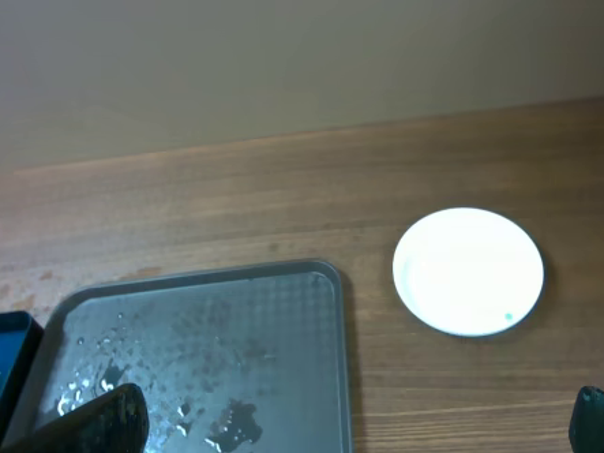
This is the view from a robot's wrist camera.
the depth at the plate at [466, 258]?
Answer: About 23.5 inches
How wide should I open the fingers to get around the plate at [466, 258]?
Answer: About 7.4 inches
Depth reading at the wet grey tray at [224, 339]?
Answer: About 22.3 inches
